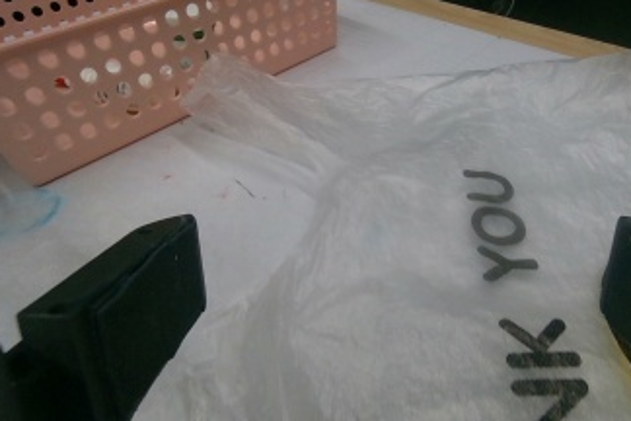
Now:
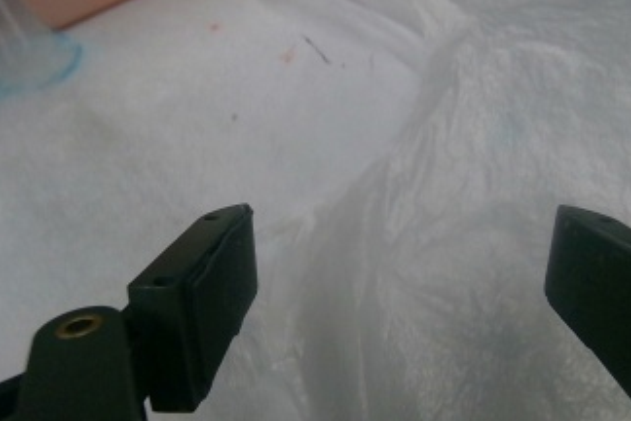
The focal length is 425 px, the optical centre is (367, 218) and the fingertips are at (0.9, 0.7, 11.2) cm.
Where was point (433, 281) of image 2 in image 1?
[326, 330]
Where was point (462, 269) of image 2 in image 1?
[345, 320]
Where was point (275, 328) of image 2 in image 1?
[223, 378]
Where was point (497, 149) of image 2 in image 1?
[366, 244]
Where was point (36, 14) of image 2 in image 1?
[22, 175]
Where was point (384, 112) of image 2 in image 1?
[292, 227]
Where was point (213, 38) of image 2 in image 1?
[166, 184]
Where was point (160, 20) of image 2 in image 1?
[124, 174]
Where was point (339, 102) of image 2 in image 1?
[262, 223]
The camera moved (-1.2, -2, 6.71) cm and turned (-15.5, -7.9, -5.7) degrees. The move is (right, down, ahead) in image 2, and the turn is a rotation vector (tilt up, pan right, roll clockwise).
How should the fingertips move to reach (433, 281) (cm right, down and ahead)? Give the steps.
Match in image 1: (326, 330)
Lens distortion: small
With the camera's turn undone = (326, 330) rotated by (15.5, 7.9, 5.7) degrees = (380, 211)
Parallax in y = 211 - 281 = -70 px
Pixels from centre = 211 - 218 = -7 px
Depth = (focal length * move down - pixels from centre * move ahead) / parallax = (425 * (-2) - (-7) * 6.71) / (-70) = (-850 - (-46.97)) / (-70) = -803.03 / (-70) = 11.5 cm
Right of the camera = (x - centre x) * depth / focal length = (433 - 367) * 11.5 / 425 = 1.8 cm
Down from the camera = (y - centre y) * depth / focal length = (281 - 218) * 11.5 / 425 = 1.7 cm
Offset = (right, down, depth) - fingertips = (1.8, 1.7, 11.5) - (0.9, 0.7, 11.2) = (0.9, 1.0, 0.3) cm
Is that point where the fingertips would close? maybe
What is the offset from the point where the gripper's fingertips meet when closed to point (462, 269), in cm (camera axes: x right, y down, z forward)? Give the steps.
Match in image 1: (345, 320)
Lens distortion: small
With the camera's turn undone = (345, 320) rotated by (15.5, 7.9, 5.7) degrees = (400, 203)
Parallax in y = 203 - 269 = -66 px
Pixels from centre = 203 - 218 = -15 px
Depth = (focal length * move down - pixels from centre * move ahead) / parallax = (425 * (-2) - (-15) * 6.71) / (-66) = (-850 - (-100.65)) / (-66) = -749.35 / (-66) = 11.4 cm
Right of the camera = (x - centre x) * depth / focal length = (462 - 367) * 11.4 / 425 = 2.5 cm
Down from the camera = (y - centre y) * depth / focal length = (269 - 218) * 11.4 / 425 = 1.4 cm
Offset = (right, down, depth) - fingertips = (2.5, 1.4, 11.4) - (0.9, 0.7, 11.2) = (1.6, 0.7, 0.2) cm
Is that point where the fingertips would close? yes
